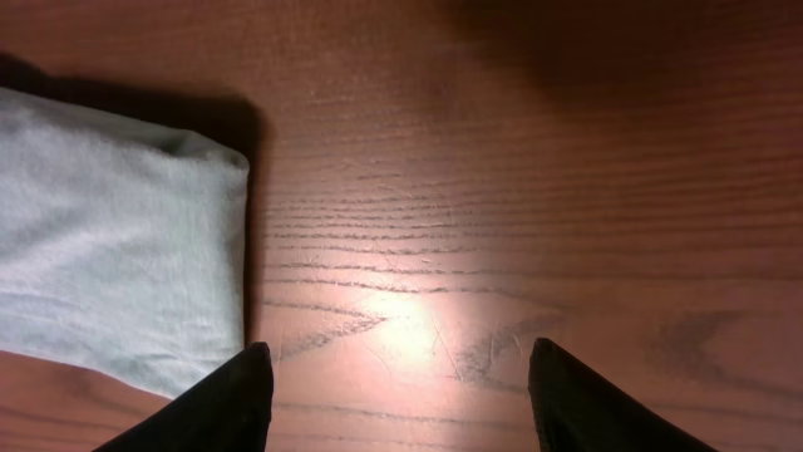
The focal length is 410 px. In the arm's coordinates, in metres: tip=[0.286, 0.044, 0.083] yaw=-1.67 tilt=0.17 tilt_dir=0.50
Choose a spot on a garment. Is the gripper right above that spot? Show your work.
Garment: pixel (123, 187)
Spot straight below the gripper: (418, 240)
Gap right in the image ~ -0.122 m
Gap up in the image ~ 0.027 m
Image right, in the arm's axes = (cos(yaw), sin(yaw)) = (cos(-1.67), sin(-1.67)) = (-0.099, -0.995)
Image up, in the arm's axes = (-sin(yaw), cos(yaw)) = (0.995, -0.099)
Move = gap right * image right + gap up * image up = -0.122 * (-0.099, -0.995) + 0.027 * (0.995, -0.099) = (0.039, 0.119) m
Target = tip + move = (0.286, 0.044) + (0.039, 0.119) = (0.325, 0.163) m
Distance to move = sqrt(0.039**2 + 0.119**2) = 0.125 m
Lined up (within 0.02 m)? 0.125 >= 0.02, so no
